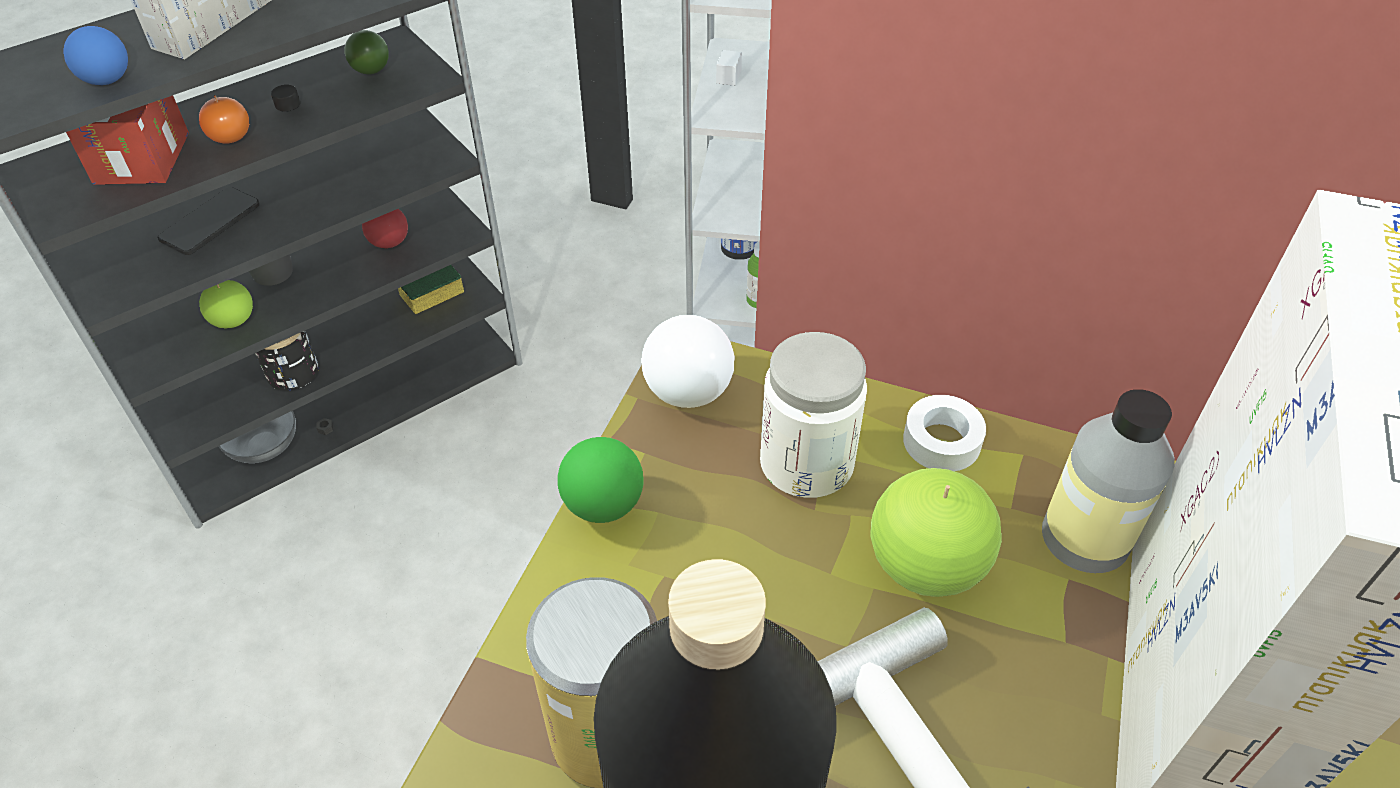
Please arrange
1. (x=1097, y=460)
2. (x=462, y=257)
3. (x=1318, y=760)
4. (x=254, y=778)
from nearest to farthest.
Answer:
(x=1318, y=760)
(x=1097, y=460)
(x=254, y=778)
(x=462, y=257)

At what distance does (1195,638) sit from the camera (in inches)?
20.80

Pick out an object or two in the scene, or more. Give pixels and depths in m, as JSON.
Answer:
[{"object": "ball", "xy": [688, 361], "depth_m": 0.754}]

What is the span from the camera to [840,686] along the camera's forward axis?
631 millimetres

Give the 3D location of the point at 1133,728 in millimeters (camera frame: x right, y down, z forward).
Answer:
(240, 185, 606)

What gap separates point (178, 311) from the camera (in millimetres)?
1730

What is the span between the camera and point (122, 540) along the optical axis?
1.82 metres

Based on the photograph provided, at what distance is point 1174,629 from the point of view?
1.870 feet

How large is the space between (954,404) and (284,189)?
4.187 ft

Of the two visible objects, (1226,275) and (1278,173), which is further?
(1226,275)

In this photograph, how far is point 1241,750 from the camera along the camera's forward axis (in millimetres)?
495

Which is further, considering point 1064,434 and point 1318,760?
point 1064,434

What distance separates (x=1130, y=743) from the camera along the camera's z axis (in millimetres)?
604

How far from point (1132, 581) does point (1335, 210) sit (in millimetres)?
286

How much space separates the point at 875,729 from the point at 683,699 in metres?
0.31

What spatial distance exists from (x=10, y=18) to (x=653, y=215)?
6.342 feet

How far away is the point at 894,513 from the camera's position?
66.3 cm

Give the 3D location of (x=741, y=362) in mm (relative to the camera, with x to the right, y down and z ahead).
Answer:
(32, -24, 832)
